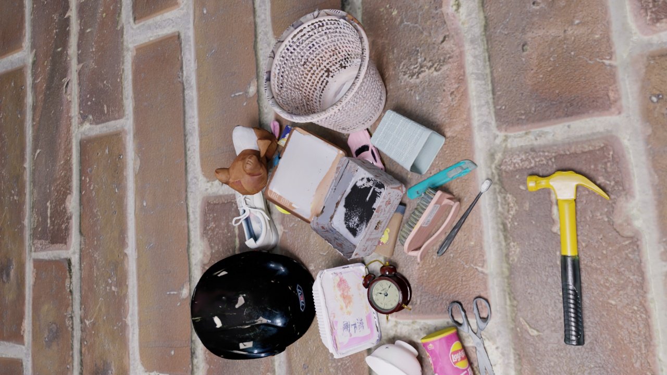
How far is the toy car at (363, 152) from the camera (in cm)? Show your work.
Edge pixels: (363, 129), (384, 170)
Real size across the view: about 9.9 cm
Size in pixels = sqrt((384 - 363)^2 + (170 - 129)^2) = 46 px
Focal length: about 480 px
Depth = focal length * real size / size in pixels = 480 * 9.9 / 46 = 103.3 cm
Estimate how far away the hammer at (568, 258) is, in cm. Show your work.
Edge pixels: (542, 177), (582, 345)
Real size across the view: about 30.2 cm
Size in pixels = sqrt((582 - 542)^2 + (345 - 177)^2) = 173 px
Depth = focal length * real size / size in pixels = 480 * 30.2 / 173 = 83.8 cm
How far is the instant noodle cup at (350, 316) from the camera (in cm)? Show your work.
Edge pixels: (335, 267), (353, 354)
Real size across the view: about 18.3 cm
Size in pixels = sqrt((353 - 335)^2 + (354 - 267)^2) = 89 px
Depth = focal length * real size / size in pixels = 480 * 18.3 / 89 = 98.7 cm
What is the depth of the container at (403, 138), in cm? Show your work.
Edge pixels: (377, 126), (434, 158)
Real size across the view: about 13.2 cm
Size in pixels = sqrt((434 - 377)^2 + (158 - 126)^2) = 65 px
Depth = focal length * real size / size in pixels = 480 * 13.2 / 65 = 97.5 cm
